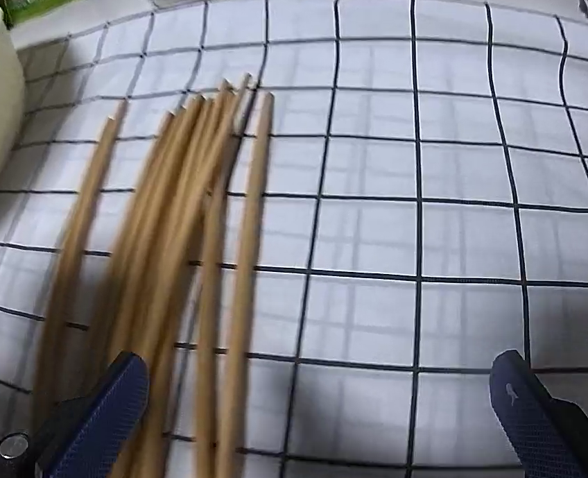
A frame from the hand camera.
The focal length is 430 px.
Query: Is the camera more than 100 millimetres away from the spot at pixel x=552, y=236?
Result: yep
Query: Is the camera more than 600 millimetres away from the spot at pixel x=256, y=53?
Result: nope
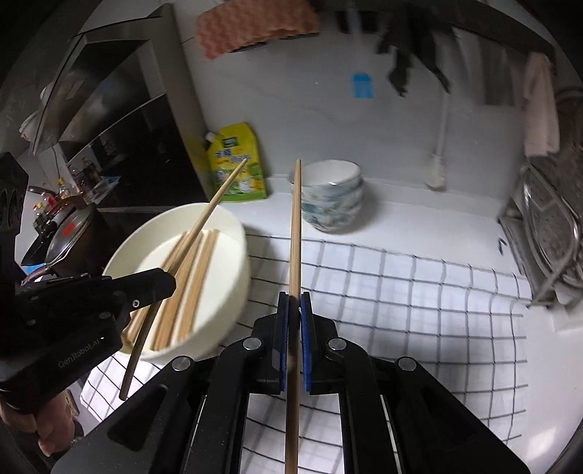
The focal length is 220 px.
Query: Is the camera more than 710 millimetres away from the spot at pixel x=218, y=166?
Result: nope
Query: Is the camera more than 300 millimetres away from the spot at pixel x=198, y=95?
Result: yep
